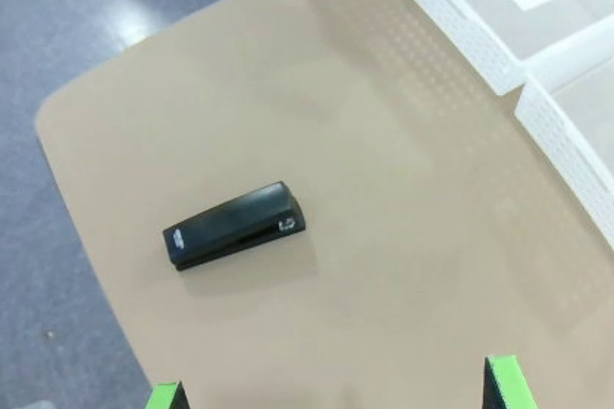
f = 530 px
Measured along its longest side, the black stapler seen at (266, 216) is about eleven centimetres.
